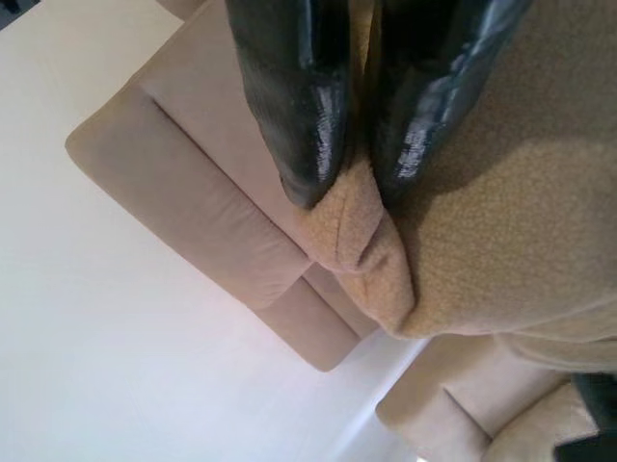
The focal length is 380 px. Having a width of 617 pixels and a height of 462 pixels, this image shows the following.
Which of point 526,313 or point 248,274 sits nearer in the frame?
point 526,313

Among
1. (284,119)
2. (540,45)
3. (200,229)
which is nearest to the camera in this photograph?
(284,119)

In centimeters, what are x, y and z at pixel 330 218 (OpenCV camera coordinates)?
(0.4, -0.4, 7.9)

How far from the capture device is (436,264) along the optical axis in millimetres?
96

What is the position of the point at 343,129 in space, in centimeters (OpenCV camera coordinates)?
(0.5, -1.9, 6.7)

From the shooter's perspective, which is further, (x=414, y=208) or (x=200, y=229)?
(x=200, y=229)

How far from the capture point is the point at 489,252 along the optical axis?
0.299ft

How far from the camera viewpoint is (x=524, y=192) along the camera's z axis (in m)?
0.089

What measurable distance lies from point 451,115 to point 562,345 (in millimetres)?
108

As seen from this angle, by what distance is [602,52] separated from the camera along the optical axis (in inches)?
3.20

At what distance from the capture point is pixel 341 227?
0.080 m

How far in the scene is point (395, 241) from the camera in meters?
0.090

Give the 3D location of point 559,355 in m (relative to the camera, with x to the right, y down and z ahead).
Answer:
(0.087, 0.041, 0.138)

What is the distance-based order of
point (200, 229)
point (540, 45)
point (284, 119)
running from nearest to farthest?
point (284, 119) → point (540, 45) → point (200, 229)

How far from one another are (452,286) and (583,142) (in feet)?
0.141

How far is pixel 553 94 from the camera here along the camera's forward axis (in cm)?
8.5

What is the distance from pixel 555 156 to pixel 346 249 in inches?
2.03

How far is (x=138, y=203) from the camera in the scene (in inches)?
33.89

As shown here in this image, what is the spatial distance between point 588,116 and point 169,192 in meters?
0.867

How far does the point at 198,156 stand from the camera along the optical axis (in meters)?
0.864

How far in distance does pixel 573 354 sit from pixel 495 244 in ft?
0.250

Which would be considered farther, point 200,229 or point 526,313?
point 200,229

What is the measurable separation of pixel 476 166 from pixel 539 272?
0.093 ft
